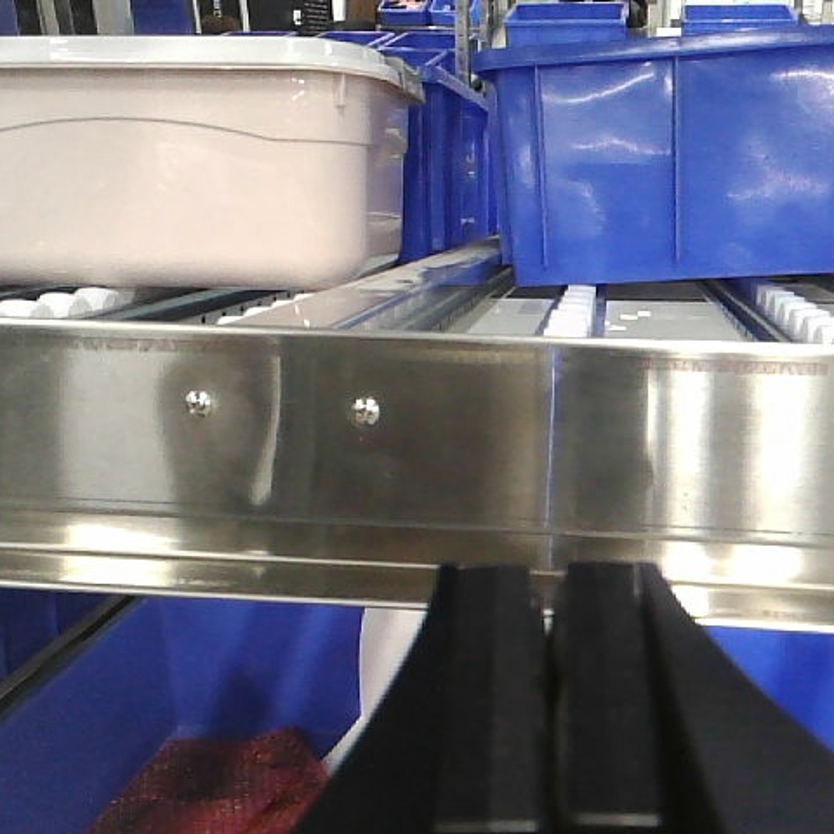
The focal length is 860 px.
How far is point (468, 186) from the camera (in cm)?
96.8
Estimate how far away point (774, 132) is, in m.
0.612
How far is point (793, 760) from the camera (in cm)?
7.3
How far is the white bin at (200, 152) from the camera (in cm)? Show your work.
Actual size ≈ 15.0 cm
Edges: (199, 286), (202, 39)
Size in the image = √((202 − 199)² + (286 − 39)²) = 247 px
Depth = focal length × actual size / size in the image = 860 × 15.0 / 247 = 52.2 cm
